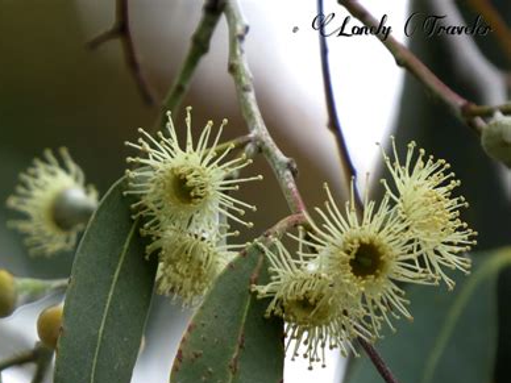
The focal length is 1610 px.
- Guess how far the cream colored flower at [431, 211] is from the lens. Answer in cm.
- Estimated at 17.7 cm.
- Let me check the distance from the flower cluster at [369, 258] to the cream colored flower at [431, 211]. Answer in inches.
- It comes to 0.3 in.
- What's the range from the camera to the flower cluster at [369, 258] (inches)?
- 7.0 in or so.
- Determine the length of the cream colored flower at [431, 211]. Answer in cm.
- Estimated 1.8 cm.
